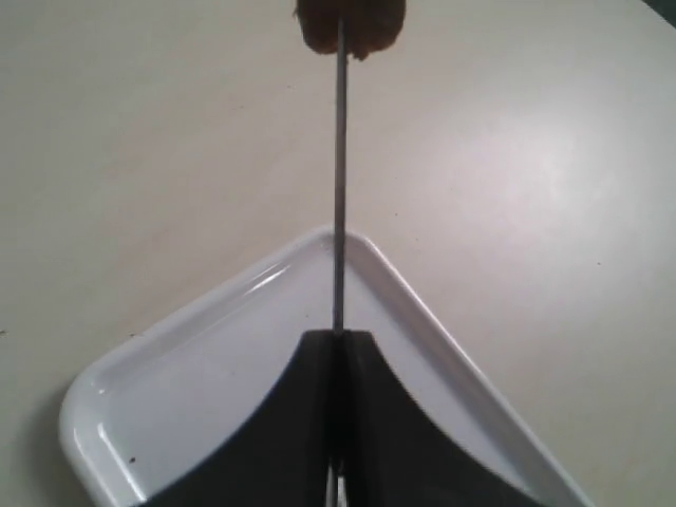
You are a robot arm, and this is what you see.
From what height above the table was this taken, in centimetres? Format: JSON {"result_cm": 26.9}
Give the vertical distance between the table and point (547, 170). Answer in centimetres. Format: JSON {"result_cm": 0.0}
